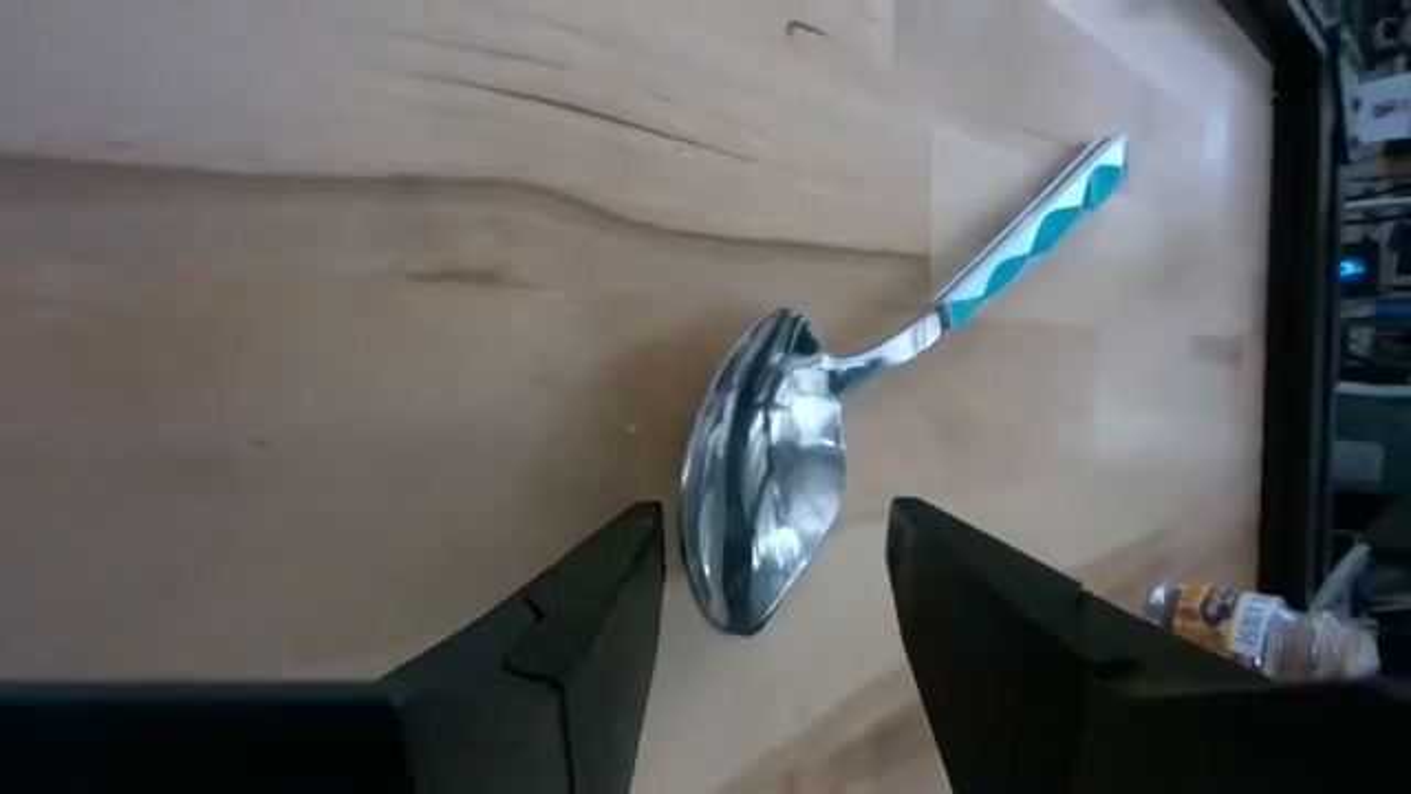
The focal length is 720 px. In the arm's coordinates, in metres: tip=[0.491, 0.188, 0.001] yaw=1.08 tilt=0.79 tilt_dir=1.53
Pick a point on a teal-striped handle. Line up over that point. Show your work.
Teal-striped handle: at (1081, 190)
Where the gripper would land: (778, 528)
Error right in the picture ≈ 0.119 m
Error up in the picture ≈ 0.073 m
Picture right, in the arm's axes = (cos(yaw), sin(yaw)) = (cos(1.08), sin(1.08)) = (0.471, 0.882)
Picture up, in the arm's axes = (-sin(yaw), cos(yaw)) = (-0.882, 0.471)
Move = error right * picture right + error up * picture up = 0.119 * (0.471, 0.882) + 0.073 * (-0.882, 0.471) = (-0.008, 0.139) m
Goal = tip + move = (0.491, 0.188) + (-0.008, 0.139) = (0.483, 0.327) m
Length of the move = sqrt((-0.008)^2 + 0.139^2) = 0.139 m
Already lined up (within 0.02 m)? 0.139 >= 0.02, so no
